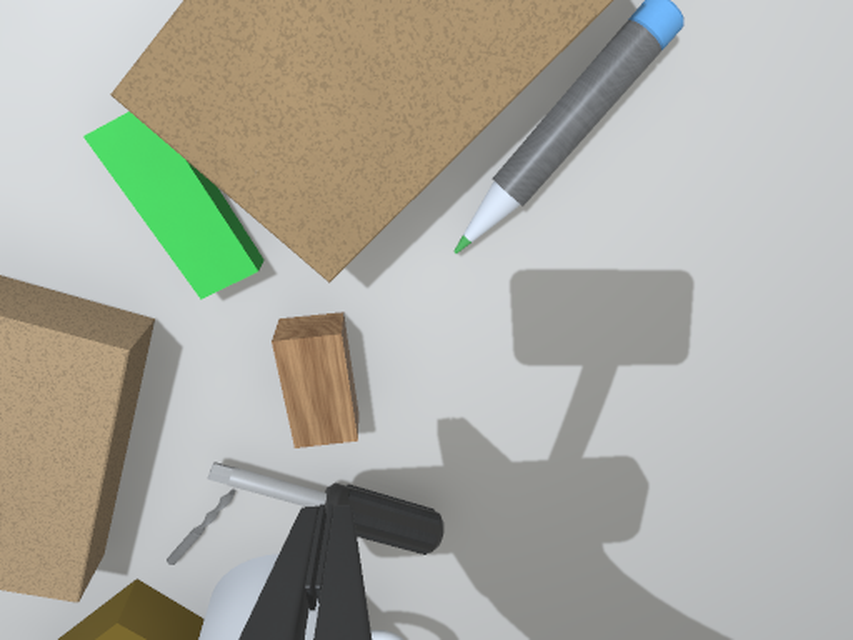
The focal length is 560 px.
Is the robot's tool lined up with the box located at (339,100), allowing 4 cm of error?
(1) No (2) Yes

1

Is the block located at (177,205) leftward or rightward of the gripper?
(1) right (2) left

2

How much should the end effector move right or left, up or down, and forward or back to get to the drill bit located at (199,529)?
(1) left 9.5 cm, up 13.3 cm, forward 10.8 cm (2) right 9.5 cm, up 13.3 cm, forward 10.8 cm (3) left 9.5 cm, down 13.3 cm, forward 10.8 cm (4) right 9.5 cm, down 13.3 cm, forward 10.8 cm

3

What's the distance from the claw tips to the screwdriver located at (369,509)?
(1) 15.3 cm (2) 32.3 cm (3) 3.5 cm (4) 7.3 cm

1

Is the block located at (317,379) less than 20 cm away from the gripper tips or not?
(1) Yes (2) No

1

